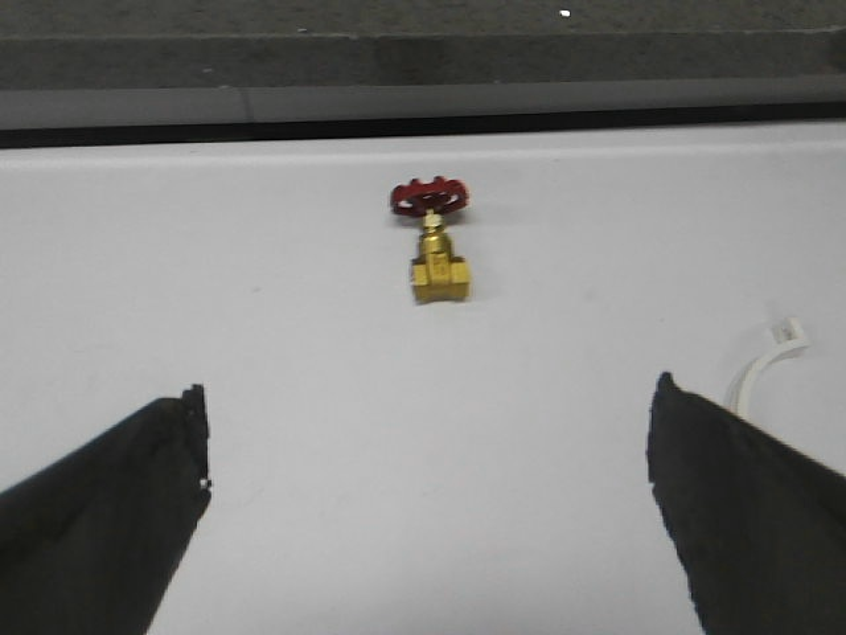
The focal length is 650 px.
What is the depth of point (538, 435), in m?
0.377
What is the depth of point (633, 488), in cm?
36.6
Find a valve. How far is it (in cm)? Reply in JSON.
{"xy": [439, 271], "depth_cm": 39.6}
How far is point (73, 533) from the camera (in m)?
0.068
